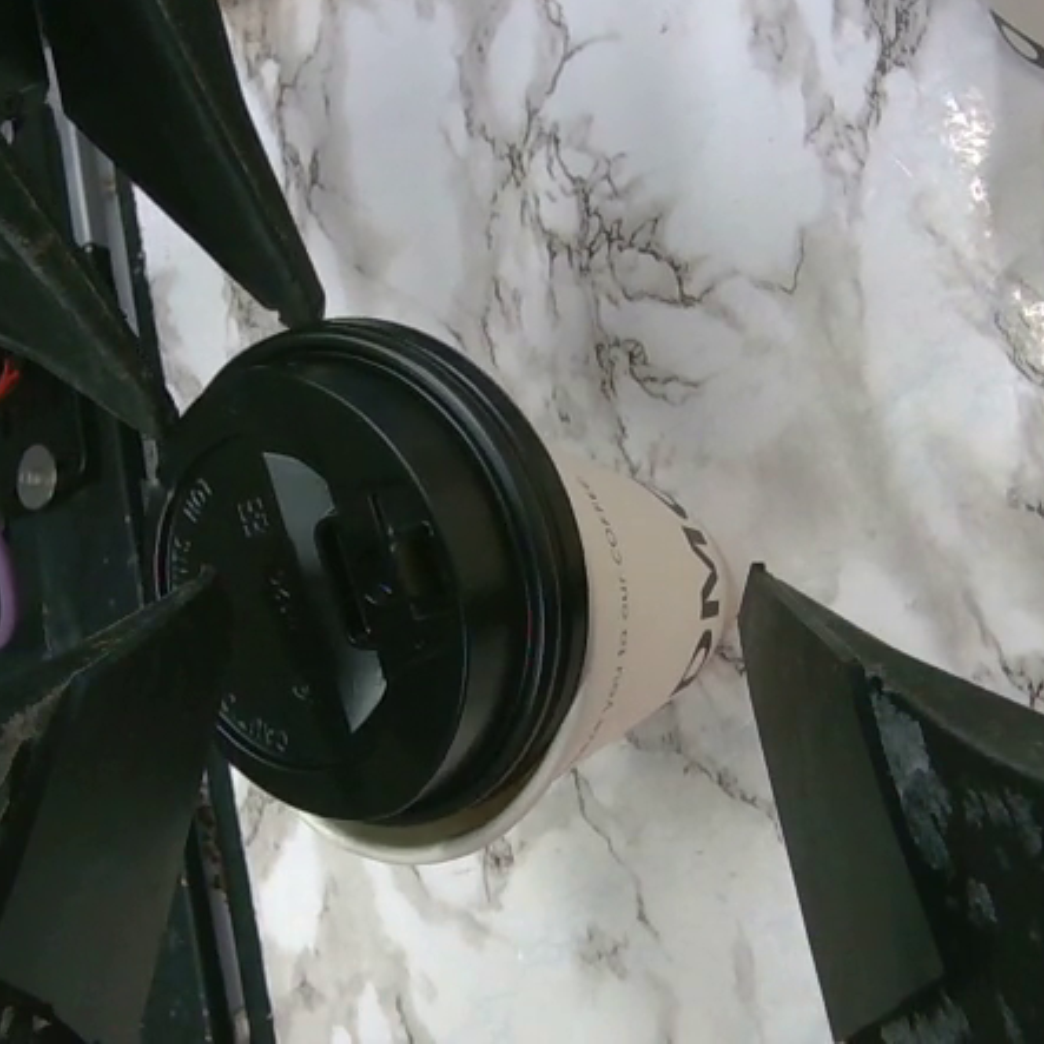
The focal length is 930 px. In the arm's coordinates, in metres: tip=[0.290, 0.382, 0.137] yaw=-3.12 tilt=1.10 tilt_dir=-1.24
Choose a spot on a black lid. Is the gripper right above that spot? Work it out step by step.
Black lid: at (375, 507)
Where the gripper would land: (482, 605)
Offset right in the image ≈ -0.010 m
Offset up in the image ≈ 0.014 m
Image right, in the arm's axes = (cos(yaw), sin(yaw)) = (cos(-3.12), sin(-3.12)) = (-1.000, -0.022)
Image up, in the arm's axes = (-sin(yaw), cos(yaw)) = (0.022, -1.000)
Move = offset right · image right + offset up · image up = -0.010 · (-1.000, -0.022) + 0.014 · (0.022, -1.000) = (0.010, -0.014) m
New position = tip + move = (0.290, 0.382) + (0.010, -0.014) = (0.300, 0.368) m
Length of the move = √(0.010² + (-0.014)²) = 0.017 m
Lined up (within 0.02 m)? 0.017 < 0.02, so yes
